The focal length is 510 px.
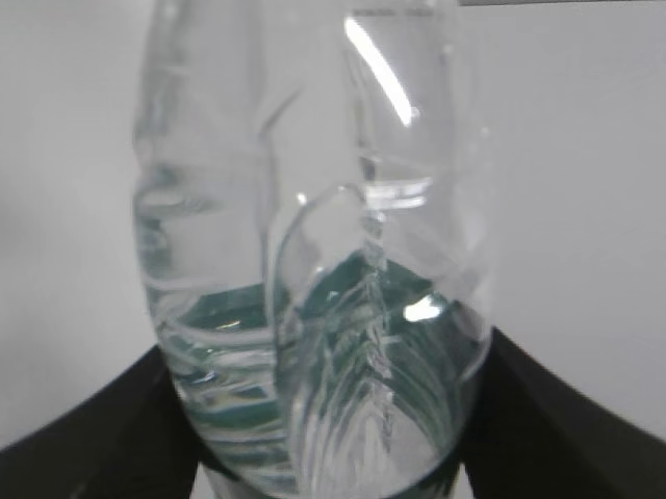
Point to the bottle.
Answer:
(313, 261)

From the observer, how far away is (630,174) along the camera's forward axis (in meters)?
0.34

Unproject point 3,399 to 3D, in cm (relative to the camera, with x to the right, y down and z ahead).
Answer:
(-14.2, 7.2, 22.0)

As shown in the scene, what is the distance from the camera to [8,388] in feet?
0.73

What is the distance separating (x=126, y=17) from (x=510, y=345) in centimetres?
27.3

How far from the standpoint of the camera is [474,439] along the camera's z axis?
10.1 centimetres

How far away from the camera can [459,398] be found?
11.0 cm

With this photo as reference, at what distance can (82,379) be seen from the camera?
0.867 feet

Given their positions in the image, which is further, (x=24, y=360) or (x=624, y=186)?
(x=624, y=186)

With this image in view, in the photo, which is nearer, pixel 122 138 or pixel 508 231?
pixel 122 138

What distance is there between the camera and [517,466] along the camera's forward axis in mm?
81

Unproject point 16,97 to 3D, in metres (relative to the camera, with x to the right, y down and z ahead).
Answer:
(-0.134, -0.056, 0.216)

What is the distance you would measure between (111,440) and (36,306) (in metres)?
0.20

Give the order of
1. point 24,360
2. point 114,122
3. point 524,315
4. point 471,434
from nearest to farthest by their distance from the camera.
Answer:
point 471,434
point 24,360
point 114,122
point 524,315

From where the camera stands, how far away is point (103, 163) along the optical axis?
270 millimetres

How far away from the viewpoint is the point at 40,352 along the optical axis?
9.34 inches

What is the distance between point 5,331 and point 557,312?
0.985ft
